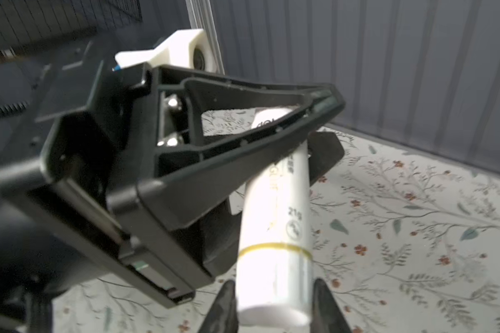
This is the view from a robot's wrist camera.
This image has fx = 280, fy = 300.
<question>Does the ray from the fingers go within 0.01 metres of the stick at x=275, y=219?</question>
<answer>No</answer>
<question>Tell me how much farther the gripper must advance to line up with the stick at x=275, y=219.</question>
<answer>Estimated 0.7 centimetres.</answer>
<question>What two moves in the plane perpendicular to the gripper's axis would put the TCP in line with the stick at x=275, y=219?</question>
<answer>You'd move 0.1 centimetres right and 2.4 centimetres up.</answer>
